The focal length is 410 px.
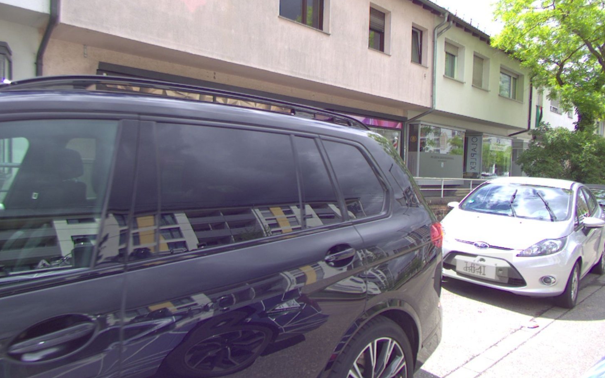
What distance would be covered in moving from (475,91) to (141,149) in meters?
17.5

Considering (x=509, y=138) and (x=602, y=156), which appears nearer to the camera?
(x=602, y=156)

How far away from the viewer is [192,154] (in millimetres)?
1566

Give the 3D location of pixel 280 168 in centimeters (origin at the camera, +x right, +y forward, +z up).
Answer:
(-10, 180, 9)

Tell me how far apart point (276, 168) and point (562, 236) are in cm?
449

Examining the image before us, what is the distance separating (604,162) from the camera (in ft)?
48.6

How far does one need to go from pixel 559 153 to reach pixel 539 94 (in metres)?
8.72

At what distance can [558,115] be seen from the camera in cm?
2510

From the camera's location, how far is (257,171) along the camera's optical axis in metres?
1.81

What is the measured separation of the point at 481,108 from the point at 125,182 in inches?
714

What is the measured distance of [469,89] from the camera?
1656 cm

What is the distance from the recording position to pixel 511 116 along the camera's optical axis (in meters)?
19.8

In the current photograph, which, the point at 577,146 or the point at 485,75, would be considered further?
the point at 485,75

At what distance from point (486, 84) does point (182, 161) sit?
1892 centimetres

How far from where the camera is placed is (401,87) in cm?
1313

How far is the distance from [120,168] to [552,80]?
23525 millimetres

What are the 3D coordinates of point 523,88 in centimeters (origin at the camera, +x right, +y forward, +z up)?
(1072, 2127, 480)

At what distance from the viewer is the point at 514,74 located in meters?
20.6

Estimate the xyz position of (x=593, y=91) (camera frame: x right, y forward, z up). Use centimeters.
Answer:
(1010, 1544, 333)

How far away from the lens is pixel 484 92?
17.5 m

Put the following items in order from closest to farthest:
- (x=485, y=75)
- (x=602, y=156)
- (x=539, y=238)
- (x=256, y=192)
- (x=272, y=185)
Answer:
1. (x=272, y=185)
2. (x=256, y=192)
3. (x=539, y=238)
4. (x=602, y=156)
5. (x=485, y=75)

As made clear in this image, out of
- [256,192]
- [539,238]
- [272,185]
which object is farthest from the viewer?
[539,238]

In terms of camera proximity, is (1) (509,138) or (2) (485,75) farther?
(1) (509,138)
